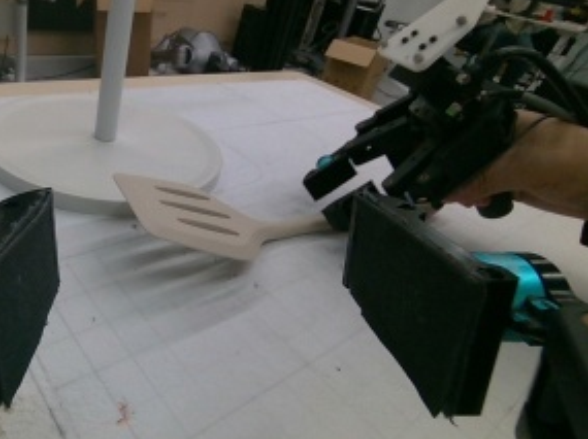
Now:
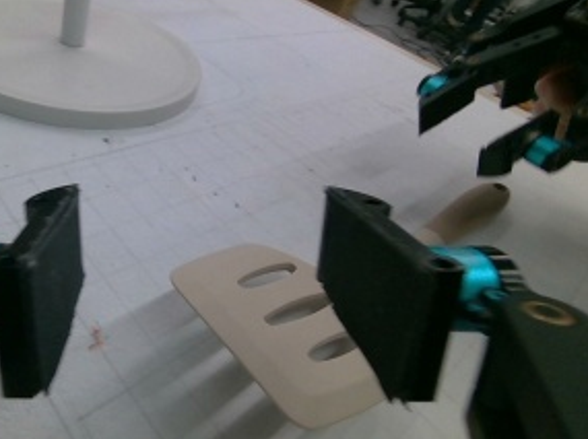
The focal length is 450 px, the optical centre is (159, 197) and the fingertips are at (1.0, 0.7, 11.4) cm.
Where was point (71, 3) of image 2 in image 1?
[104, 101]
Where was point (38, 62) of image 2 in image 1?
[74, 157]
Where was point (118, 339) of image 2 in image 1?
[144, 414]
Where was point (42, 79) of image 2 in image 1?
[78, 172]
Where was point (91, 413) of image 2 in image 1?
out of view
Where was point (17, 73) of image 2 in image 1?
[57, 167]
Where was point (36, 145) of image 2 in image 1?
[72, 232]
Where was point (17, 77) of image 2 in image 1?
[56, 171]
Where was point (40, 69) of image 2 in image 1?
[76, 163]
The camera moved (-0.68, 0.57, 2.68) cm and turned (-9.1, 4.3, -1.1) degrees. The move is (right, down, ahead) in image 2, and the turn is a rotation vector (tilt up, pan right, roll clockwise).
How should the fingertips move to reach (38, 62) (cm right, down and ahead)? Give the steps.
In image 1: (74, 157)
Lens distortion: small
Corrected for the turn = (74, 157) rotated by (9.1, -4.3, 1.1) degrees = (37, 80)
Shift in y = 80 - 62 = 18 px
Pixels from centre = 80 - 197 = -117 px
Depth = (focal length * move down - pixels from centre * move ahead) / shift = (450 * 0.57 - (-117) * 2.68) / 18 = (256.5 - (-313.56)) / 18 = 570.06 / 18 = 31.7 cm
Right of the camera = (x - centre x) * depth / focal length = (38 - 159) * 31.7 / 450 = -8.5 cm
Down from the camera = (y - centre y) * depth / focal length = (62 - 197) * 31.7 / 450 = -9.5 cm
From the fingertips = (right, down, depth) - fingertips = (-8.5, -9.5, 31.7) - (1.0, 0.7, 11.4) = (-9.5, -10.2, 20.3) cm
Between the fingers? no
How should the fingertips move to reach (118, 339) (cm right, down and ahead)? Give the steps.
In image 1: (144, 414)
Lens distortion: small
Corrected for the turn = (144, 414) rotated by (9.1, -4.3, 1.1) degrees = (109, 332)
Shift in x = 109 - 118 = -9 px, too small to triangulate
Depth: about 17.8 cm
Right of the camera = (x - centre x) * depth / focal length = (118 - 159) * 17.8 / 450 = -1.6 cm
Down from the camera = (y - centre y) * depth / focal length = (339 - 197) * 17.8 / 450 = 5.6 cm
From the fingertips = (right, down, depth) - fingertips = (-1.6, 5.6, 17.8) - (1.0, 0.7, 11.4) = (-2.6, 4.9, 6.4) cm
Between the fingers? no
